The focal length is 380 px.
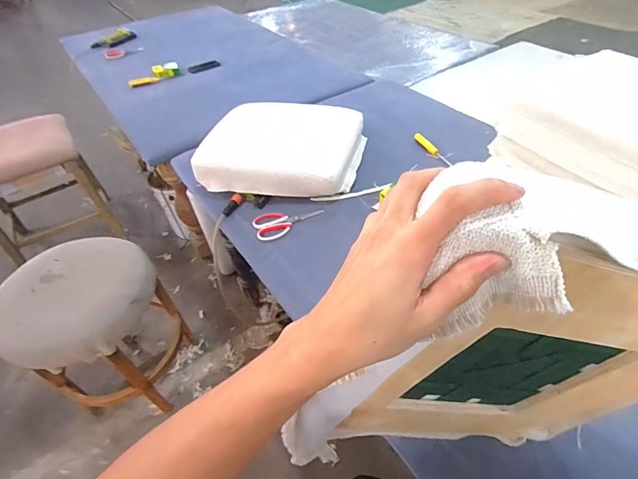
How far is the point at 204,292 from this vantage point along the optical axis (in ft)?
6.559

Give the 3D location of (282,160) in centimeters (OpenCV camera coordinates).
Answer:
(-10.7, -24.6, 121.0)

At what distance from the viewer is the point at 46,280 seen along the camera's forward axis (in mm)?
1321

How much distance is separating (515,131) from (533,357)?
2.266 feet

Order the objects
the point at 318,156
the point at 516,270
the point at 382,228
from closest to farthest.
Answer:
the point at 516,270 < the point at 382,228 < the point at 318,156

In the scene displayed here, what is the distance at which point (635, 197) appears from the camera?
0.737 meters

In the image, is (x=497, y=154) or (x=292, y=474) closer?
(x=497, y=154)

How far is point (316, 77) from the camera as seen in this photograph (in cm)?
183.9

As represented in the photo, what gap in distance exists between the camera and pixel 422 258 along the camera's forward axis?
229mm

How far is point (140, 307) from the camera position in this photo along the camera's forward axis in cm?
126.0

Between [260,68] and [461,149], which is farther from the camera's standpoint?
[260,68]

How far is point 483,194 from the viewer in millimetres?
218

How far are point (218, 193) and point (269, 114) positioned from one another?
1.176 ft

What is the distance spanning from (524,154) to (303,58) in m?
1.323

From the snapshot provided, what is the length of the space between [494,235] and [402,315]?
0.074m

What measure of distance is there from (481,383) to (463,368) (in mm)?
71

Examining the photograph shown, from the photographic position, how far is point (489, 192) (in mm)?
218

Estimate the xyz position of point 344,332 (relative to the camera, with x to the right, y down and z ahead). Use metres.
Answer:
(0.017, 0.058, 0.239)

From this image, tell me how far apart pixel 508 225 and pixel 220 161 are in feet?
3.463

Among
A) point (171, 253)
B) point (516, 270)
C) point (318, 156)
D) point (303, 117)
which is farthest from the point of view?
point (171, 253)

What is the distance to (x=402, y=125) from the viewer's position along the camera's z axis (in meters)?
1.433

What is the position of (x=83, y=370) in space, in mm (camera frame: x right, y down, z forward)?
(-853, 479, 1484)

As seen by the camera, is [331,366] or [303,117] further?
[303,117]
